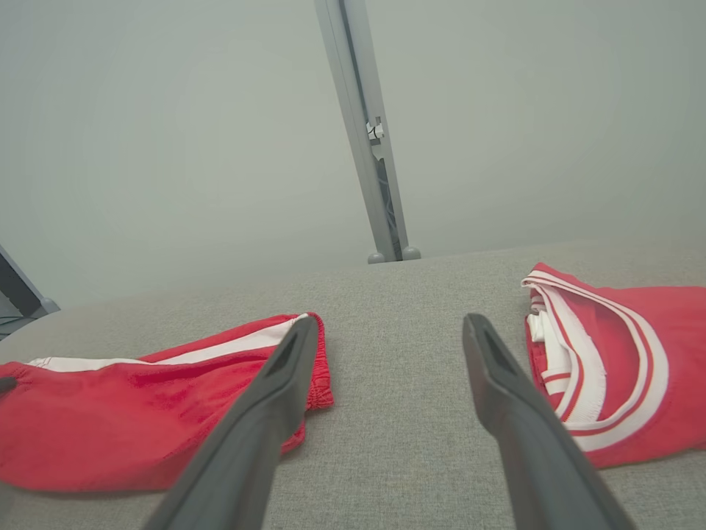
The camera sees the shorts seen at column 136, row 411 at a depth of 0.298 metres.
Looking at the surface at column 674, row 124 and the surface at column 222, row 466, what sits nearer the lens is the surface at column 222, row 466.
The estimated depth of the surface at column 48, row 403 from the camera is 0.295 metres.
The surface at column 405, row 498 sits 0.209 metres from the camera.
The z-distance from the camera to the surface at column 223, row 460 is 0.064 metres.
In camera coordinates, the surface at column 517, row 154 has a depth of 0.613 metres.
The surface at column 643, row 348 sits 0.217 metres from the camera.
